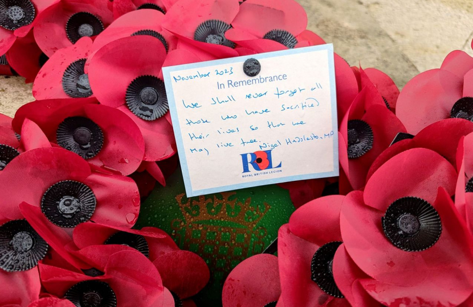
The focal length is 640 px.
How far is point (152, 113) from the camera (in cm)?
41.2
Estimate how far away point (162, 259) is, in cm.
38.7
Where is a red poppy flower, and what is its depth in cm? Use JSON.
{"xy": [151, 246], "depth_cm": 40.0}
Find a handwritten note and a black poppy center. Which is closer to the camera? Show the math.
Handwritten note: pixel (255, 119), depth ≈ 41.2 cm
Black poppy center: pixel (411, 224), depth ≈ 36.2 cm
Depths: 36.2 < 41.2
Answer: black poppy center
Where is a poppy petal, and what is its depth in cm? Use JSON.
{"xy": [410, 178], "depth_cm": 37.2}
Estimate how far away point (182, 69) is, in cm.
40.0
